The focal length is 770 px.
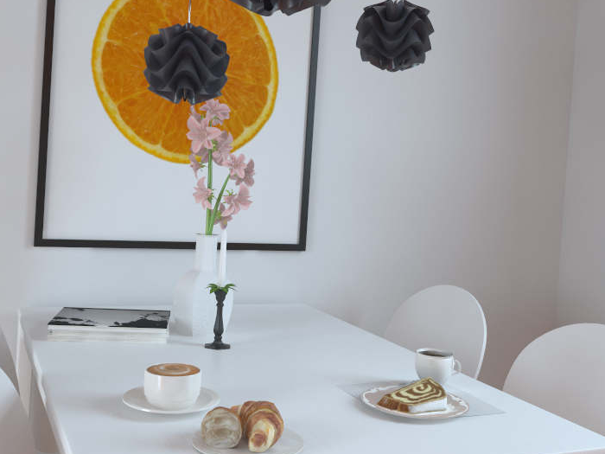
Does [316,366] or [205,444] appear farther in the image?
[316,366]

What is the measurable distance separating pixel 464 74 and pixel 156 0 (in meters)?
1.08

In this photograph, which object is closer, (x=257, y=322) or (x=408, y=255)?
(x=257, y=322)

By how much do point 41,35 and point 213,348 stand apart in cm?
98

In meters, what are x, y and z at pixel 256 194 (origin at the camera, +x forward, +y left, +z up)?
(2.32, 0.14, 0.10)

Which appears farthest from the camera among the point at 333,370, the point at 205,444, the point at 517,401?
the point at 333,370

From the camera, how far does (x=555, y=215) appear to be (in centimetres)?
281

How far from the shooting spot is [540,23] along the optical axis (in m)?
2.71

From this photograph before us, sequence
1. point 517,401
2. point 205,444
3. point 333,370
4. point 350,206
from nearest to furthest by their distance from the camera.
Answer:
point 205,444 < point 517,401 < point 333,370 < point 350,206

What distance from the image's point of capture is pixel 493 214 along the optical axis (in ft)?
8.85

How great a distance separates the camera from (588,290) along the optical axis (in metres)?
2.71

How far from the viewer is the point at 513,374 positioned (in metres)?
1.89

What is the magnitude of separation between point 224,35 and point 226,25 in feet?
0.10

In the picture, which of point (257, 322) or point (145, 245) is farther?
point (145, 245)

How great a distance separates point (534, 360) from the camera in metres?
1.87

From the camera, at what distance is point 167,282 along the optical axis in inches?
88.4

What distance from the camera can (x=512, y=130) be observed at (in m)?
2.70

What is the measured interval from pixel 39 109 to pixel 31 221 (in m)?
0.30

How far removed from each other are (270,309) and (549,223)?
3.83 ft

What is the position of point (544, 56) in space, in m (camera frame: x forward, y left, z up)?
(2.73, -0.88, 0.62)

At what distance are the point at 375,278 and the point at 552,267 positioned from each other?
75 cm

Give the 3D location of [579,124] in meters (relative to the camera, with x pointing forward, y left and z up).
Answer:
(2.76, -1.01, 0.37)

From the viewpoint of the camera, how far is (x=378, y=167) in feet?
8.19
